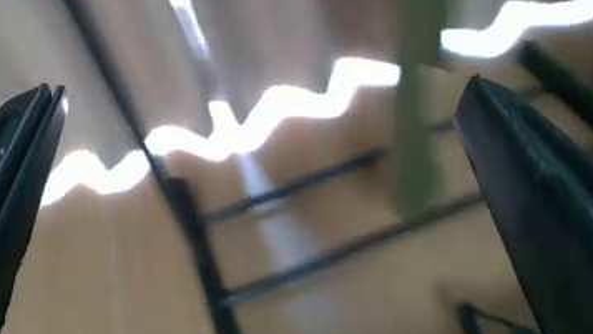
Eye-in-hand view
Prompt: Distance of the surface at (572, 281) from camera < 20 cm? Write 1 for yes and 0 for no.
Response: 1

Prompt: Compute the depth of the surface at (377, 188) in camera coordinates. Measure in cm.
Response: About 100.9 cm

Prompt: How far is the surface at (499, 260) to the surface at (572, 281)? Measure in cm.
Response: About 81.3 cm

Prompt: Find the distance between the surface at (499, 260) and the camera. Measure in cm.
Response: About 91.5 cm

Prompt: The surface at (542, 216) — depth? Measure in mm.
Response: About 163 mm

